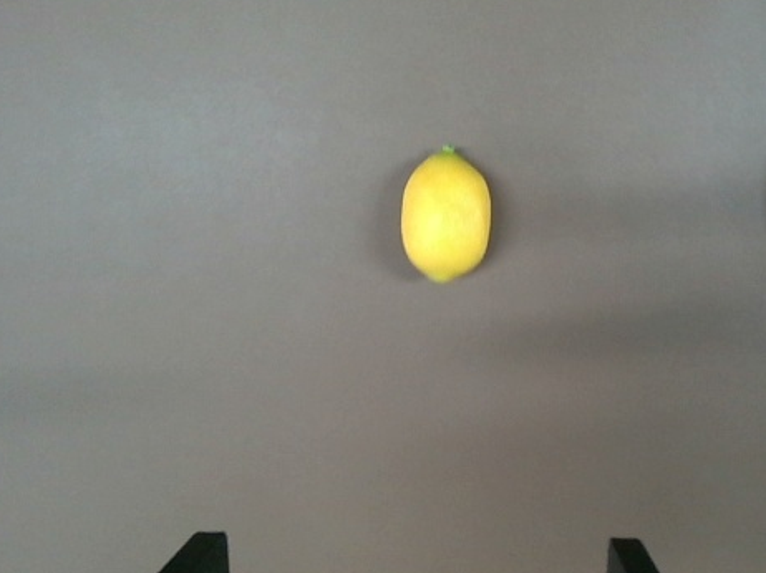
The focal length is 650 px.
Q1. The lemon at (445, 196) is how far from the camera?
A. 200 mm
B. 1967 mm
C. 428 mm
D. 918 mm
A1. C.

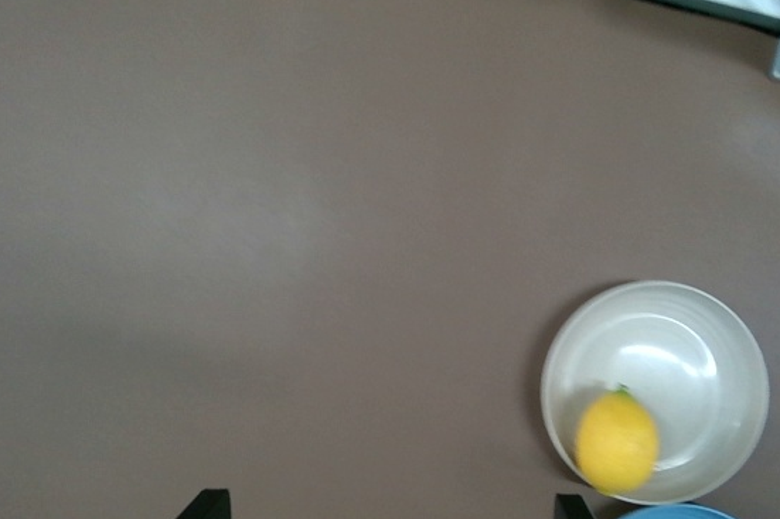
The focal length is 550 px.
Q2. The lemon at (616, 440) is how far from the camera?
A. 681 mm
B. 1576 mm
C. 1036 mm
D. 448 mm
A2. D.

